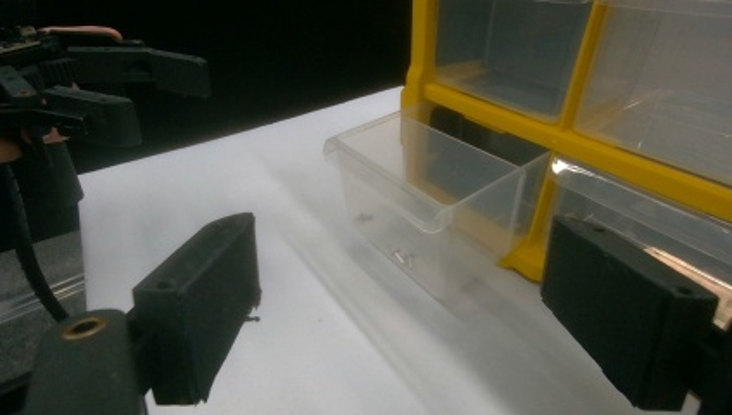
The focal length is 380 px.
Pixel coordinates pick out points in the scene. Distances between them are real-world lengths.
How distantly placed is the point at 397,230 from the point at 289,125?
1.119ft

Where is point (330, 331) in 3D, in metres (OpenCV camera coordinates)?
(-0.024, 0.086, 0.261)

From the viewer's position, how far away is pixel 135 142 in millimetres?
192

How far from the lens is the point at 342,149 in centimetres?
25.7

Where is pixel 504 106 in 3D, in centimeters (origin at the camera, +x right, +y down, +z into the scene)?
(9.5, -6.9, 25.5)

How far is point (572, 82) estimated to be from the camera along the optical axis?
0.213 m

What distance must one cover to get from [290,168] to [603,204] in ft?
1.069

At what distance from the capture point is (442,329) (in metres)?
0.260

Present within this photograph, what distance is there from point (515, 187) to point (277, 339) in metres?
0.186

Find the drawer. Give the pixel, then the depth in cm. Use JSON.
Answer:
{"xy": [423, 208], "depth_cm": 20.5}

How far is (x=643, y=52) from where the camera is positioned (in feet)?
0.606

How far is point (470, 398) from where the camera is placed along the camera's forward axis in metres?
0.220

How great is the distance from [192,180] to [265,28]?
424mm

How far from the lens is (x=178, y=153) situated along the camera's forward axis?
488mm

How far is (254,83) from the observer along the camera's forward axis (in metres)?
0.736

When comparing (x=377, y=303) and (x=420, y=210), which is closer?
(x=420, y=210)

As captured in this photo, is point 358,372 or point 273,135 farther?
point 273,135

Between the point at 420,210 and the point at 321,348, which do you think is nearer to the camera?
the point at 420,210
